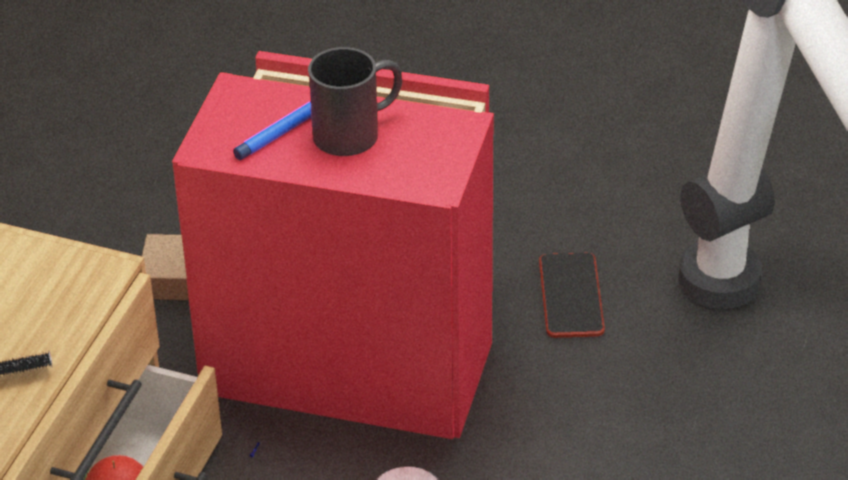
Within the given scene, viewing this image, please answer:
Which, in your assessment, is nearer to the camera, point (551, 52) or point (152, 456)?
point (152, 456)

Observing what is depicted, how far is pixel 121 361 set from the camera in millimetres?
2396

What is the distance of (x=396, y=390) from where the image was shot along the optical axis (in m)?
2.531

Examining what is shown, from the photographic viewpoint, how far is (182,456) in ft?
8.029

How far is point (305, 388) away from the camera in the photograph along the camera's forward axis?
256.8cm

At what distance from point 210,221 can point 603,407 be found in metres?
0.522

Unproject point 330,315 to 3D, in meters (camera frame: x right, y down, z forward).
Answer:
(-0.105, 0.085, 2.478)

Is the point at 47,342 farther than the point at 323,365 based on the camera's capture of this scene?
No

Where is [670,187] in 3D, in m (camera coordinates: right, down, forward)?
(0.322, -0.069, 2.889)

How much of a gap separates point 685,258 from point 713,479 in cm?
33.6

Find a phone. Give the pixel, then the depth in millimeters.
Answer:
[571,295], 2726 millimeters

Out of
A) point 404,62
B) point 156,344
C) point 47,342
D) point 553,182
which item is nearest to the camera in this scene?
point 47,342

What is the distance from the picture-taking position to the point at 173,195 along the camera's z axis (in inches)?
113.88

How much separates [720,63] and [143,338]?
103.1cm

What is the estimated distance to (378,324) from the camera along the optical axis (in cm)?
246.7

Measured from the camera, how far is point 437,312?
7.976 ft

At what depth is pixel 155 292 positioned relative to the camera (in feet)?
8.978

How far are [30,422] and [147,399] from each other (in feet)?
1.034
